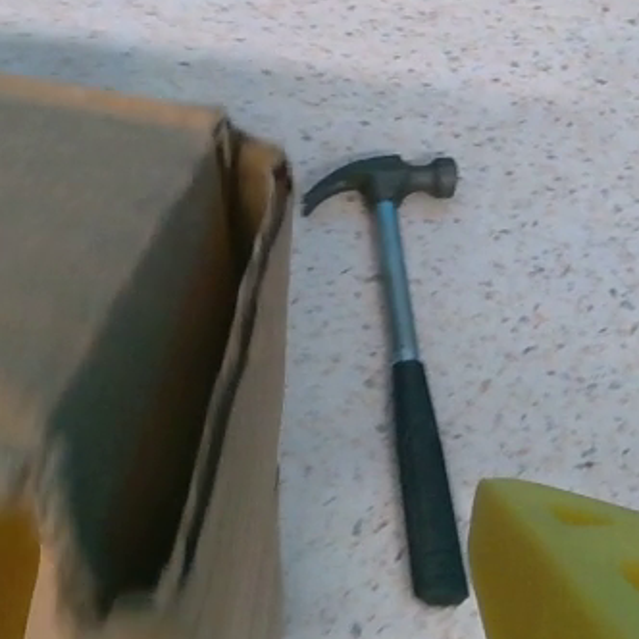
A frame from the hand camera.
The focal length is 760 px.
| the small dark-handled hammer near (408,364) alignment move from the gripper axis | 5.9 cm to the right, 9.1 cm down |
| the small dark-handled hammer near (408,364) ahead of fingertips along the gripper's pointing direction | 15.8 cm |
